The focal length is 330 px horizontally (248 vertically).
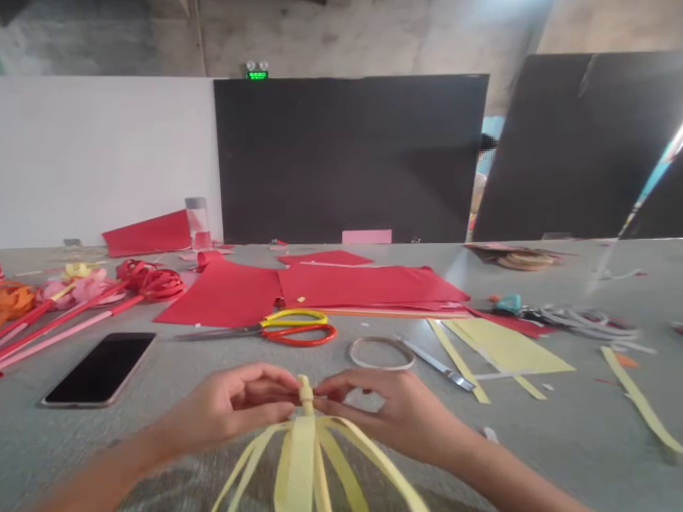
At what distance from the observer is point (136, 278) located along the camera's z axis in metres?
0.58

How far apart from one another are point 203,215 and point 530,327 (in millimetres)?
802

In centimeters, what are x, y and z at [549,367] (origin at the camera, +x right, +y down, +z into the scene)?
(25.4, 18.7, 46.3)

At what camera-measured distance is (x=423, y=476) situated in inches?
10.77

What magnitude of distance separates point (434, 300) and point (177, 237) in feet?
2.37

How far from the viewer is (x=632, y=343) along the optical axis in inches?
21.38

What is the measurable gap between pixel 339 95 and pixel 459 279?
0.77 metres

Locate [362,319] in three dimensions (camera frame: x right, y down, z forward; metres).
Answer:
(0.031, 0.137, 0.546)

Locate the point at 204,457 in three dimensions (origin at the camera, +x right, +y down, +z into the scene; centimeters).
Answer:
(-11.8, 23.7, 25.8)

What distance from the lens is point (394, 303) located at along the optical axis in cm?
60.5

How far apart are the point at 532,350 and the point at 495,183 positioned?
2.359 feet

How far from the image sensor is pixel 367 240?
1074 millimetres

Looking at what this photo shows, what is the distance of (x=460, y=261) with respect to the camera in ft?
3.07

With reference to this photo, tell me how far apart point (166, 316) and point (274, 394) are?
1.120 ft

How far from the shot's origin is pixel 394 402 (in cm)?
24.0

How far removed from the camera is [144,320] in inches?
19.16

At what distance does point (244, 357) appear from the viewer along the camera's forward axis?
1.373ft

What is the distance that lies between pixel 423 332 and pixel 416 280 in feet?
0.71
